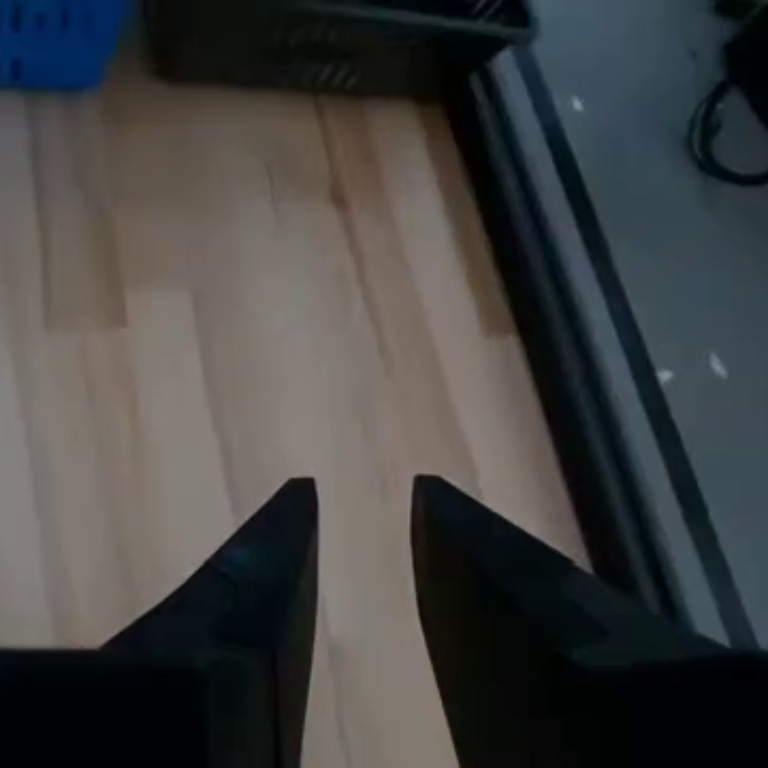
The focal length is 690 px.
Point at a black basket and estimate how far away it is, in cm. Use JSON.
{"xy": [338, 45], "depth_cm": 25.4}
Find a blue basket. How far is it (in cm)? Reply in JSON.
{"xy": [5, 43], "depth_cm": 21.4}
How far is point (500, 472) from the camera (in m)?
0.262
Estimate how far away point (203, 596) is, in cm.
6.7
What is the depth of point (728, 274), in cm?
169.2
